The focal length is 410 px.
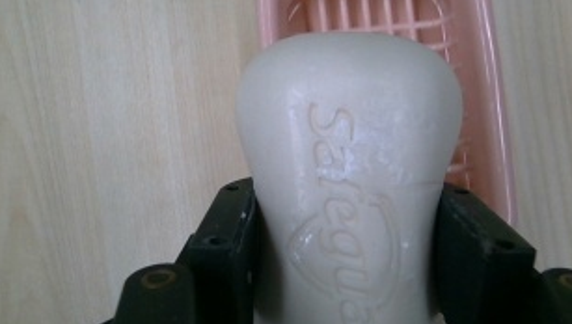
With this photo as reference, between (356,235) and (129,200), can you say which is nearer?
(356,235)

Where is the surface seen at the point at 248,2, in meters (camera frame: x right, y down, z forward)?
(-0.016, -0.071, 0.185)

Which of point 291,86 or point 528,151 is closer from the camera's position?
point 291,86

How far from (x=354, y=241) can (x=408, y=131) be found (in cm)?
2.3

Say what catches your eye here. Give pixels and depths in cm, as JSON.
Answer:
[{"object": "soap bar", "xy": [349, 142], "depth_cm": 7.5}, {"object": "soap dish", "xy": [489, 95], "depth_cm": 14.5}]

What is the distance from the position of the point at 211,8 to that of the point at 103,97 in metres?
0.06

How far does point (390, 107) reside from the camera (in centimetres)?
7.5

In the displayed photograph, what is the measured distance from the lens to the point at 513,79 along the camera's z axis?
17.5cm

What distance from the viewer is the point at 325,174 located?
75 millimetres

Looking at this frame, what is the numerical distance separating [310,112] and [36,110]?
6.40 inches

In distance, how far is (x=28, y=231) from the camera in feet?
0.60

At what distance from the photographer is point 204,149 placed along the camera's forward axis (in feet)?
0.60

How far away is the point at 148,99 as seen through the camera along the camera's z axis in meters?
0.18

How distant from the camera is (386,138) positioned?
2.96 inches

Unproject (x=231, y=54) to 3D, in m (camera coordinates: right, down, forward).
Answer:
(-0.024, -0.048, 0.184)

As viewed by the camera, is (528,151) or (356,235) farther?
(528,151)

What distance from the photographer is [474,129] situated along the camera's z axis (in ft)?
0.49

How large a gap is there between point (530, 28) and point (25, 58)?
0.747ft
